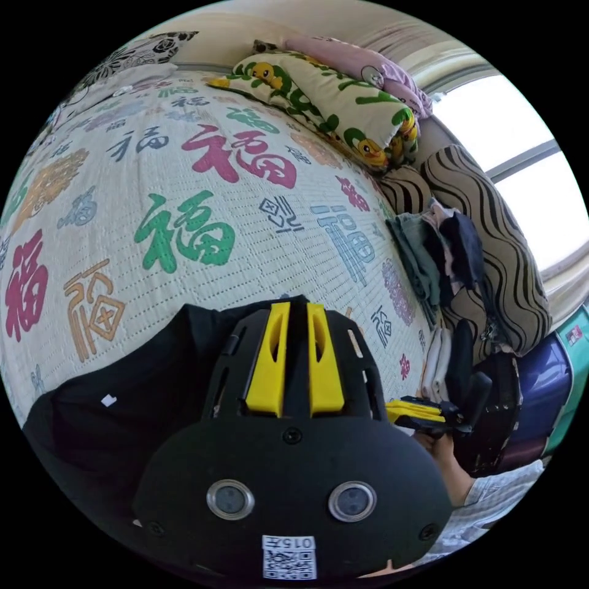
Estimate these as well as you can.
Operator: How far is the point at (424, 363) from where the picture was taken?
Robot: 436 mm
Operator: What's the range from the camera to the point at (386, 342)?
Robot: 326 mm
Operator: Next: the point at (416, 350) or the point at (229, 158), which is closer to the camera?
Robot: The point at (229, 158)
